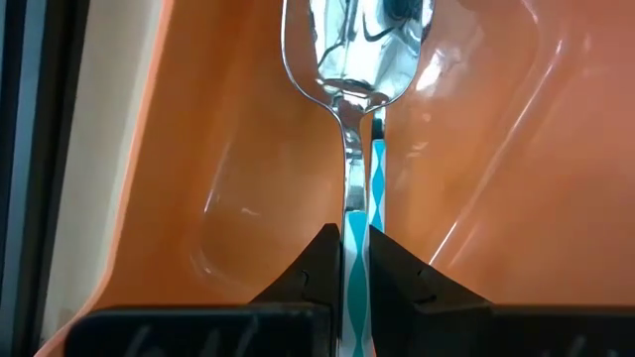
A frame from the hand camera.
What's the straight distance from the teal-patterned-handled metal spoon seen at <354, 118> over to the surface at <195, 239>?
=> approximately 9.7 cm
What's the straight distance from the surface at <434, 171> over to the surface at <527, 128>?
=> approximately 4.2 cm
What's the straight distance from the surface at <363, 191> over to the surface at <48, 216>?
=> approximately 15.1 cm
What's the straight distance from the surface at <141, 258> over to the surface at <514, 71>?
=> approximately 16.0 cm
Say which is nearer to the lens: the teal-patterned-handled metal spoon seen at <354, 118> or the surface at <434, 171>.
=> the teal-patterned-handled metal spoon seen at <354, 118>
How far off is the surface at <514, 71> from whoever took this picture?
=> approximately 12.6 cm
